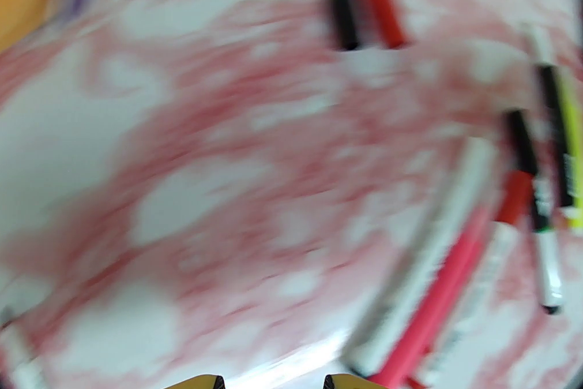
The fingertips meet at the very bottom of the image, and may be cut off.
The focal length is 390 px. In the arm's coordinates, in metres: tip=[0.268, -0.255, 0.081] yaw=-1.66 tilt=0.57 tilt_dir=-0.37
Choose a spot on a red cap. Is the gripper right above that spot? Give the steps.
Red cap: pixel (386, 12)
Going straight down, the gripper lands at: (220, 313)
Gap right in the image ≈ 0.079 m
Gap up in the image ≈ 0.149 m
Image right, in the arm's axes = (cos(yaw), sin(yaw)) = (cos(-1.66), sin(-1.66)) = (-0.089, -0.996)
Image up, in the arm's axes = (-sin(yaw), cos(yaw)) = (0.996, -0.089)
Move = gap right · image right + gap up · image up = 0.079 · (-0.089, -0.996) + 0.149 · (0.996, -0.089) = (0.141, -0.092) m
Goal = tip + move = (0.268, -0.255) + (0.141, -0.092) = (0.409, -0.347) m
Length of the move = √(0.141² + (-0.092)²) = 0.168 m
Lined up (within 0.02 m)? 0.168 ≥ 0.02, so no
